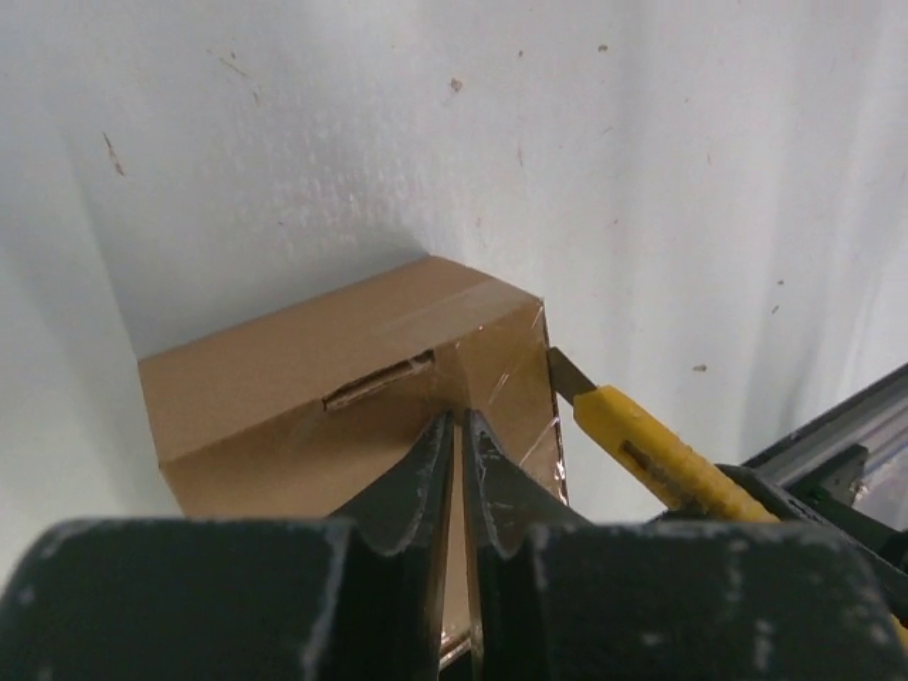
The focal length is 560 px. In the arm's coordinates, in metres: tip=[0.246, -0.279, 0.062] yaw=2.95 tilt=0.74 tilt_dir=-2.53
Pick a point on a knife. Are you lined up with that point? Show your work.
Knife: at (654, 457)
Going straight down, the gripper lands at: (364, 343)
Offset right in the picture ≈ 0.036 m
Offset up in the picture ≈ -0.006 m
Picture right, in the arm's axes = (cos(yaw), sin(yaw)) = (cos(2.95), sin(2.95)) = (-0.982, 0.190)
Picture up, in the arm's axes = (-sin(yaw), cos(yaw)) = (-0.190, -0.982)
Move = offset right × picture right + offset up × picture up = 0.036 × (-0.982, 0.190) + (-0.006) × (-0.190, -0.982) = (-0.034, 0.013) m
New position = tip + move = (0.246, -0.279) + (-0.034, 0.013) = (0.212, -0.266) m
Distance to move = √((-0.034)² + 0.013²) = 0.036 m
Lined up (within 0.02 m)? 0.036 ≥ 0.02, so no
